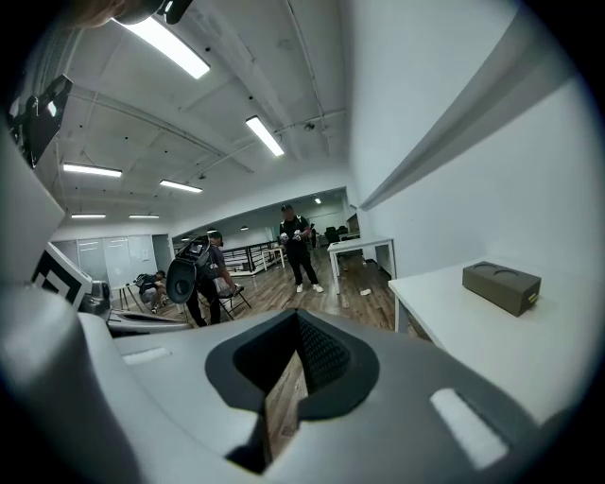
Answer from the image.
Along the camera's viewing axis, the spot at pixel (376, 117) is 1.16 m out.
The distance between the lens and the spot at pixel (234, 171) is 4.30 m.
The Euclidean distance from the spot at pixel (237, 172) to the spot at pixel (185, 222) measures 2.99 m.
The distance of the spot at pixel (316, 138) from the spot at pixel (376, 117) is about 2.36 m.
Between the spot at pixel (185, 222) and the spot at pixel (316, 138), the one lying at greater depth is the spot at pixel (185, 222).
